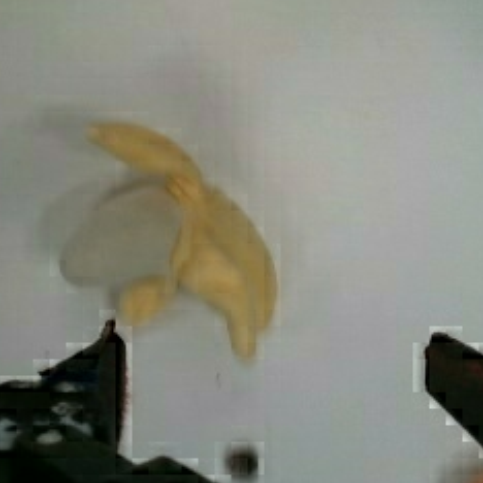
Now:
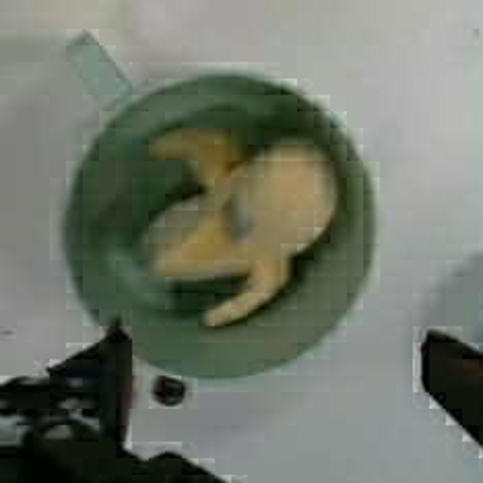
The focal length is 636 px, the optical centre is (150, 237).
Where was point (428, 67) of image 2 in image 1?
out of view
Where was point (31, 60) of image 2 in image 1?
out of view
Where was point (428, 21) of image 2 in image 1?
out of view
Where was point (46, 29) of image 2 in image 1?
out of view
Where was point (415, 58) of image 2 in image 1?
out of view
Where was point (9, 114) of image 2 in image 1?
out of view
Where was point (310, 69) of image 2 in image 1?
out of view
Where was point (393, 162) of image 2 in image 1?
out of view
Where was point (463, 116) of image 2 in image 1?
out of view
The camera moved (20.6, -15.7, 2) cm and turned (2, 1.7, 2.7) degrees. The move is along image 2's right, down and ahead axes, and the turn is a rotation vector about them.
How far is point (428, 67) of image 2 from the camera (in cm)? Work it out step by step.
Same point in image 1: out of view, so can't triangulate
Depth by eye ≈ 33.4 cm
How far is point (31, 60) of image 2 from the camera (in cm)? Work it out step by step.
Same point in image 1: out of view, so can't triangulate
Depth by eye ≈ 33.2 cm
